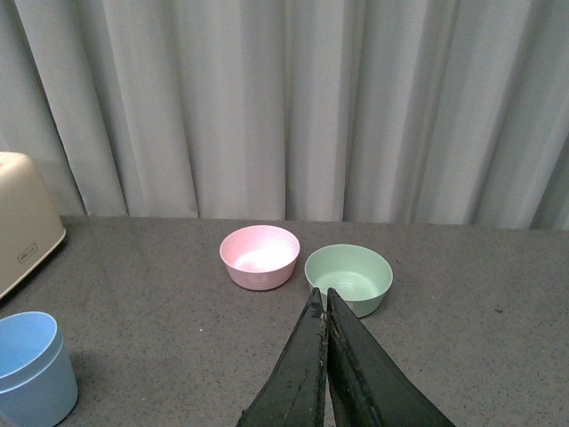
Now determine: pixel column 487, row 395 or pixel column 443, row 116, which is farther from the camera?
pixel column 443, row 116
camera-to-pixel column 274, row 92 minus camera-to-pixel column 34, row 386 (centimetres)? Leave out the unit.
26.1
What's the distance from my viewpoint to pixel column 154, row 131 (centimetres)? Leave out the unit.
60.2
Depth to pixel column 51, row 180, please. Answer in centimetres. Leave out the unit.
66.4
Straight-line distance, pixel column 34, row 386 to pixel column 274, row 92 (centimetres)? Leave out the unit.
48.3
what depth is pixel column 317, row 121 at
Answer in centimetres. Leave out the unit.
59.5
